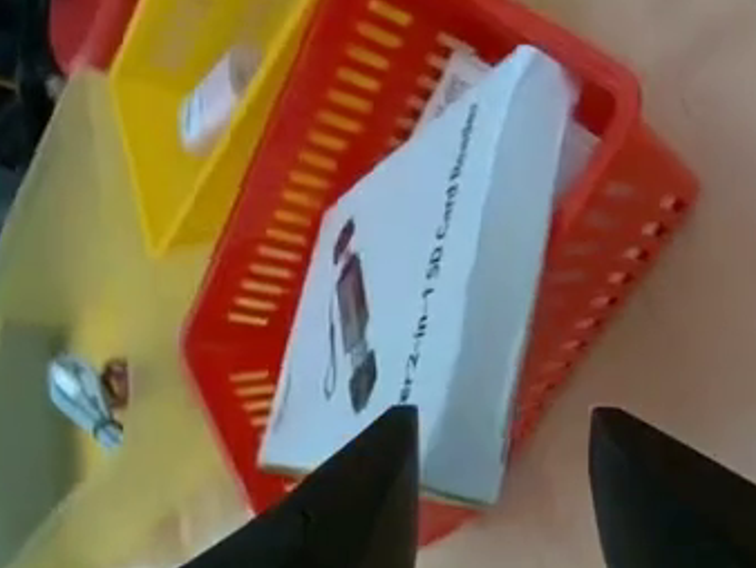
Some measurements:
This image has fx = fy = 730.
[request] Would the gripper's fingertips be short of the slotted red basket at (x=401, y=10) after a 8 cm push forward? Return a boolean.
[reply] True
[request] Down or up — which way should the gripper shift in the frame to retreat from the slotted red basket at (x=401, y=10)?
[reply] Down.
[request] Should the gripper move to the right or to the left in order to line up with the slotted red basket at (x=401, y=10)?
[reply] Left.
